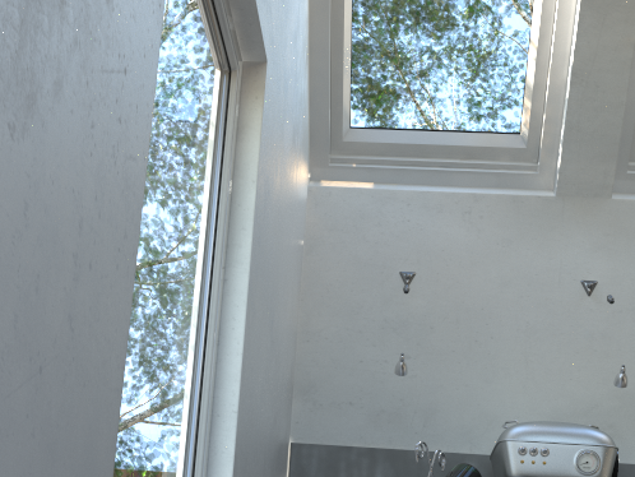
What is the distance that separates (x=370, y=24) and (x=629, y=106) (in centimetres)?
87

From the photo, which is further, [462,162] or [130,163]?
[462,162]

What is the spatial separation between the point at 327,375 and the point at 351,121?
90 cm

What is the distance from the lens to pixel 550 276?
3.64 metres

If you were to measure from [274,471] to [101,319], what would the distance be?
75.6 inches

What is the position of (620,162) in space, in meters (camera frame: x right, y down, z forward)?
(1.00, -0.24, 3.76)

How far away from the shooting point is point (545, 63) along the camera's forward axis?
370 cm

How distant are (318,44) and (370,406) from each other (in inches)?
46.0

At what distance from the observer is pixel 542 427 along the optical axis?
3.08 m

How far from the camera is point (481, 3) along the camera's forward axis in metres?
3.68

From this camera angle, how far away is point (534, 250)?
3.67 m

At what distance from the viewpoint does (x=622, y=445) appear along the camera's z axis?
342 cm

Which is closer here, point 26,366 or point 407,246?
point 26,366

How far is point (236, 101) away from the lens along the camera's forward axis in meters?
2.56

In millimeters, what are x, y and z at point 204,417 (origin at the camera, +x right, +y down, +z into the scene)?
(-236, 370, 2278)

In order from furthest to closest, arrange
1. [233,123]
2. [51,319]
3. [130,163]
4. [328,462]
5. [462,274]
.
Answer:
[462,274] > [328,462] > [233,123] > [130,163] > [51,319]

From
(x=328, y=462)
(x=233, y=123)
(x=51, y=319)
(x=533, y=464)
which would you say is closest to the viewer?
(x=51, y=319)

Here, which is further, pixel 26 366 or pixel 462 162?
pixel 462 162

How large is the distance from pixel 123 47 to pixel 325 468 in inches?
91.1

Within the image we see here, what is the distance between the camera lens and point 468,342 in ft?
11.7

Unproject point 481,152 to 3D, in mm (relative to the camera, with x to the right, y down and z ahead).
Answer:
(556, -283, 3846)

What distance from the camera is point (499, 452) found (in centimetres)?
310

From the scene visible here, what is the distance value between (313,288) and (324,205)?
29 cm
